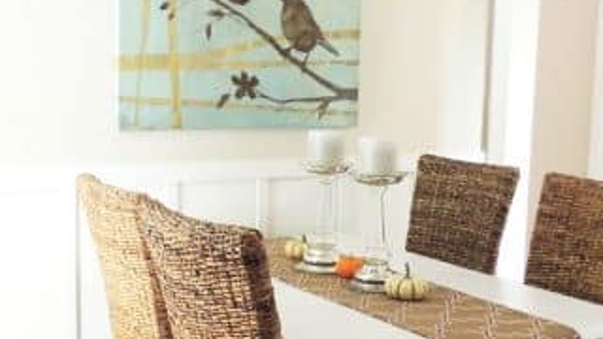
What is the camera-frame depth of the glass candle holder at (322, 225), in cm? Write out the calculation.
Opposite edges: (329, 165), (319, 272)
Actual size across the line of sight ≈ 31.8 cm
Apparent size = √((329 - 319)² + (272 - 165)²) = 107 px
Focal length ≈ 940 px
Depth = focal length · actual size / apparent size = 940 · 31.8 / 107 = 279.4 cm
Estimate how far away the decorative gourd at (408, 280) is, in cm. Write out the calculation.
Opposite edges: (383, 287), (428, 287)
Actual size across the line of sight ≈ 11.7 cm
Apparent size = 428 - 383 = 45 px
Depth = focal length · actual size / apparent size = 940 · 11.7 / 45 = 244.4 cm
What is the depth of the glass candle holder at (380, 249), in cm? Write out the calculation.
Opposite edges: (381, 176), (379, 289)
Actual size across the line of sight ≈ 31.3 cm
Apparent size = √((381 - 379)² + (289 - 176)²) = 113 px
Depth = focal length · actual size / apparent size = 940 · 31.3 / 113 = 260.4 cm
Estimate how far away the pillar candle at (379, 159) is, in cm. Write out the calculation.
Opposite edges: (355, 157), (398, 157)
Actual size across the line of sight ≈ 11.5 cm
Apparent size = 398 - 355 = 43 px
Depth = focal length · actual size / apparent size = 940 · 11.5 / 43 = 251.4 cm
